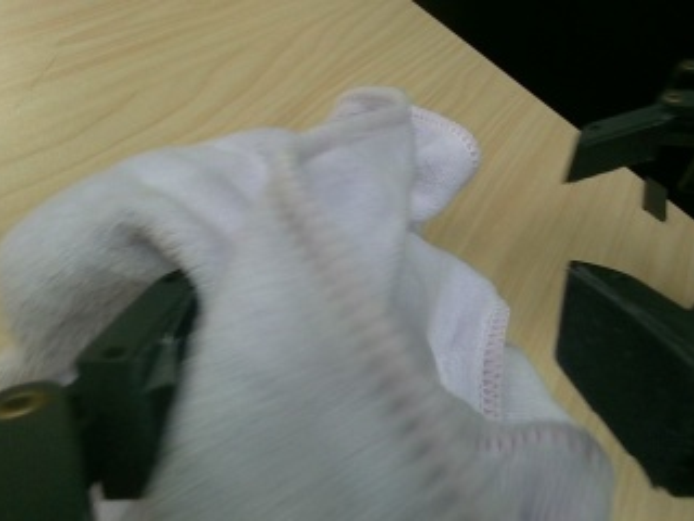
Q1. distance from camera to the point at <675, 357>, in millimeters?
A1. I'd estimate 65 millimeters.

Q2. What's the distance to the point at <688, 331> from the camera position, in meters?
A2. About 0.068 meters.

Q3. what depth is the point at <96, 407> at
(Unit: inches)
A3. Depth: 2.6 inches.

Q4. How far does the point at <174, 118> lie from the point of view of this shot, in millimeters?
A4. Roughly 246 millimeters.

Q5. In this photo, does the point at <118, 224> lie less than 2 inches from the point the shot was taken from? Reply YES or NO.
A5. NO

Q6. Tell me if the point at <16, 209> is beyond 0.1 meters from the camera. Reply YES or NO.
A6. YES

